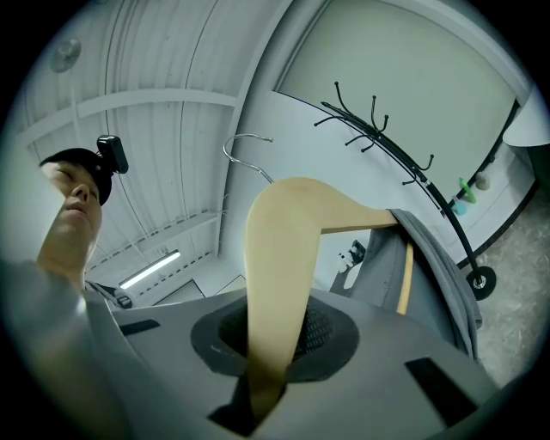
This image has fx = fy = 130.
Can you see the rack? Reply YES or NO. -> YES
